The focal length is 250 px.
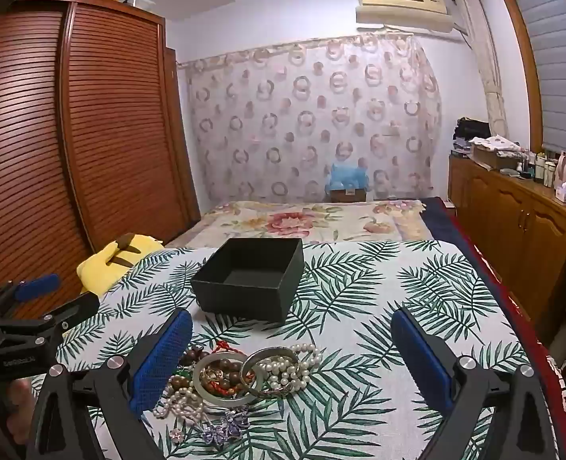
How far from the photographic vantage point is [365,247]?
425 mm

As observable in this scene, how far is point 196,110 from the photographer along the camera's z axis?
6.959 feet

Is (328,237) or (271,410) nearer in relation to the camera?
(271,410)

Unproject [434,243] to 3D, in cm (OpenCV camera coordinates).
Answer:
(28.8, 2.3, 40.3)

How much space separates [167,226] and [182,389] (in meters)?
1.244

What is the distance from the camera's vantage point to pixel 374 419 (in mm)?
157

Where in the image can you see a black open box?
[253,280]

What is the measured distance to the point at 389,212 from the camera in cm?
128.8

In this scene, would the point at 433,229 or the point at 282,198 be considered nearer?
the point at 433,229

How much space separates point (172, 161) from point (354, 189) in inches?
55.29

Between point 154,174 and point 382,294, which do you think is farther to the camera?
point 154,174

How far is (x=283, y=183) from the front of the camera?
225.7cm

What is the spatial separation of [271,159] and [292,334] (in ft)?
6.798

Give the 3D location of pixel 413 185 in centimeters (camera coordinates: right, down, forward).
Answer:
(115.8, -41.2, 195.5)

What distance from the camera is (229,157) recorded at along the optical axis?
2257mm

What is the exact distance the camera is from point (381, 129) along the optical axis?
6.160 ft

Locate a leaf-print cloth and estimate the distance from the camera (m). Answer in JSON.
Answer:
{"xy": [372, 292], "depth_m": 0.319}

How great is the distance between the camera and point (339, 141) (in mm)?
2021

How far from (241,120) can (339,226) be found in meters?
1.474
